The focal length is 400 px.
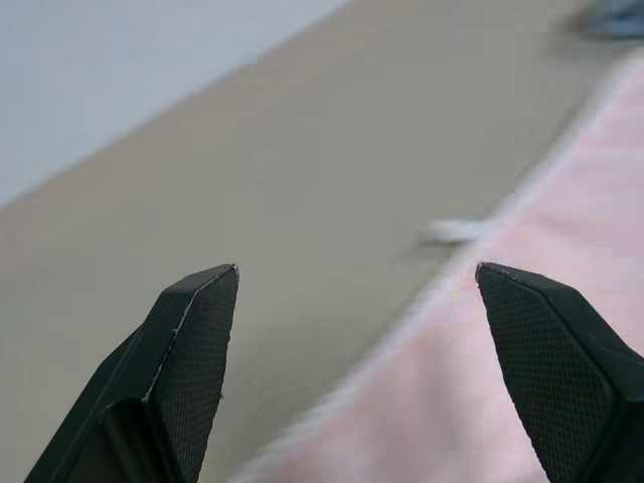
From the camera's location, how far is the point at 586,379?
62 mm

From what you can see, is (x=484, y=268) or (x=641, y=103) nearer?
(x=484, y=268)

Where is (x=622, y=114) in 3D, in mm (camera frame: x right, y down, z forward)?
(205, -89, 267)

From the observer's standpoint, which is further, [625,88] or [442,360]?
[625,88]

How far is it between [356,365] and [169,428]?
5.26 inches

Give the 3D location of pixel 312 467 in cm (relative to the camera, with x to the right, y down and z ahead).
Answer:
(-0.4, 9.0, 15.7)

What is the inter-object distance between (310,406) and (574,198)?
0.599 ft

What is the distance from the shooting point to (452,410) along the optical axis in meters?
0.158

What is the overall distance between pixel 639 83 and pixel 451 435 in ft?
0.990

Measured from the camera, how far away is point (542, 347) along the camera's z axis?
74mm

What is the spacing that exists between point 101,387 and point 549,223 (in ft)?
0.727

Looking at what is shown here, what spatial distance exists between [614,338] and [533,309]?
14mm

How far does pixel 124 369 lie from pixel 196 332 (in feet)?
0.049

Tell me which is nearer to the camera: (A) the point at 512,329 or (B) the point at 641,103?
(A) the point at 512,329

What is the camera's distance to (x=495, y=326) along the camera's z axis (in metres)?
0.096

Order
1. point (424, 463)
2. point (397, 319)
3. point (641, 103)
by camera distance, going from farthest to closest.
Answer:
point (641, 103) → point (397, 319) → point (424, 463)

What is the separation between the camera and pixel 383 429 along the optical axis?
16.0cm

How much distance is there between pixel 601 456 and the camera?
60 mm

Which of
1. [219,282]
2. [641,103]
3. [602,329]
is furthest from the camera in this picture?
[641,103]

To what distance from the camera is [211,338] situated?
83 mm

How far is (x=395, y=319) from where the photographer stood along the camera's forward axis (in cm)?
19.9

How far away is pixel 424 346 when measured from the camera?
181 millimetres

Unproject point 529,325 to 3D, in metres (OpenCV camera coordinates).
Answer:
(0.042, 0.017, 0.079)
